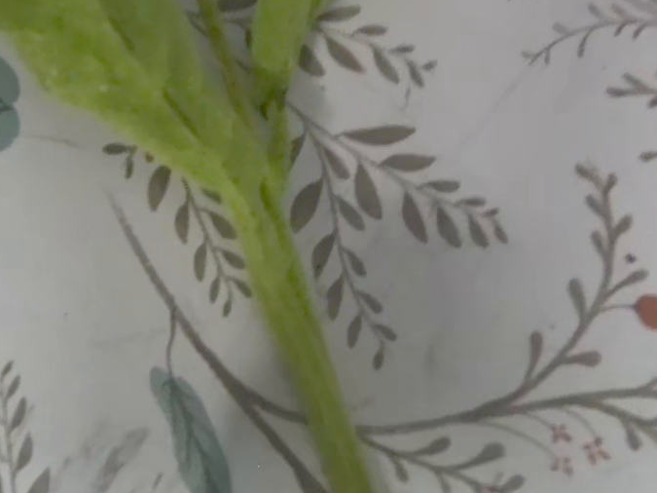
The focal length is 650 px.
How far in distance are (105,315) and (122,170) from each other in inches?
1.04

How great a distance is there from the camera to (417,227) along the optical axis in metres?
0.134

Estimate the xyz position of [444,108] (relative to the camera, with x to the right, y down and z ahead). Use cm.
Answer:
(2.4, -2.7, 13.8)

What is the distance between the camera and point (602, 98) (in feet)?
0.467

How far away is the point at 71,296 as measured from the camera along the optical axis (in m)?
0.123

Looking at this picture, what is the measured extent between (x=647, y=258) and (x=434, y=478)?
62 millimetres

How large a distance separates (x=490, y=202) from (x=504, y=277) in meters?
0.015

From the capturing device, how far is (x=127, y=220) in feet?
0.414

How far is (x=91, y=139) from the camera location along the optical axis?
5.00 inches

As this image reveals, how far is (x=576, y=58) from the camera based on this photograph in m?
0.143

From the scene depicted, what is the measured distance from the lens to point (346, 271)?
0.429ft

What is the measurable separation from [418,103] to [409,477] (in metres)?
0.070

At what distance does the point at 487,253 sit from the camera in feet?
0.443

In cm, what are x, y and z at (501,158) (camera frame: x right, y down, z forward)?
(3.6, -1.7, 13.8)
